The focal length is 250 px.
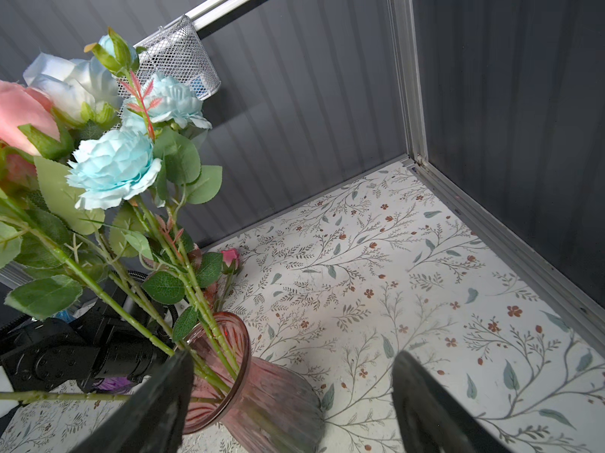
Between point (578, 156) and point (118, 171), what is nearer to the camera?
point (118, 171)

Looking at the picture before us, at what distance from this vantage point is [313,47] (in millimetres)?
540

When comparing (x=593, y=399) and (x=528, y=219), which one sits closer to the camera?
(x=593, y=399)

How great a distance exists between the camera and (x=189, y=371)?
92mm

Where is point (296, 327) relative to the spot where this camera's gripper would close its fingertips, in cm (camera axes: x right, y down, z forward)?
(-0.7, 12.5, 37.7)

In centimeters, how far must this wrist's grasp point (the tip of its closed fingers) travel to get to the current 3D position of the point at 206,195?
18.1

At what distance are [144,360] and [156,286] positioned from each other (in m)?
0.22

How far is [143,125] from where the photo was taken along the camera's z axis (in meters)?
0.21

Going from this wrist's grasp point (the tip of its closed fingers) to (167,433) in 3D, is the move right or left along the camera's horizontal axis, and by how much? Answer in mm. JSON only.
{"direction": "left", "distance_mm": 37}

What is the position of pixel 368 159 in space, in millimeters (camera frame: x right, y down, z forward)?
(182, -178, 720)

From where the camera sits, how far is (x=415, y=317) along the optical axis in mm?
406

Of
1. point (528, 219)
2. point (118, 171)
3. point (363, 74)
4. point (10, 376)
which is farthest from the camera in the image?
point (363, 74)

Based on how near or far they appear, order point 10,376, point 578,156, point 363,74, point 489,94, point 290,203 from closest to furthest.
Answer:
point 10,376 < point 578,156 < point 489,94 < point 363,74 < point 290,203

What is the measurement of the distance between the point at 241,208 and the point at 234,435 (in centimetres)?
55.9

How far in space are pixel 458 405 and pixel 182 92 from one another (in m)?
0.26

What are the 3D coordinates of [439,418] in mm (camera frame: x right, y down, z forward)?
(35, 46, 67)

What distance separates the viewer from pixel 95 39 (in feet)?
1.53

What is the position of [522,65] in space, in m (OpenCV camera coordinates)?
(0.275, -0.190, 0.328)

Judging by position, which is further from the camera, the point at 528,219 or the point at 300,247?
the point at 300,247

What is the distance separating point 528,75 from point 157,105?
428 millimetres

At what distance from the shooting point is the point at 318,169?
71.4 centimetres

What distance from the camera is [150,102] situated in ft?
0.65

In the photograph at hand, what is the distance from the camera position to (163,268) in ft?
0.74

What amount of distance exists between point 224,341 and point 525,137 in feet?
1.54

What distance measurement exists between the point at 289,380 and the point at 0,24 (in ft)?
2.50

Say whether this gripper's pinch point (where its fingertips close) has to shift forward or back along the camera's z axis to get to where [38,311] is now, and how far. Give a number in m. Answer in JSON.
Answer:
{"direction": "forward", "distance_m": 0.080}

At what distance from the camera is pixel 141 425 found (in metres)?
0.06
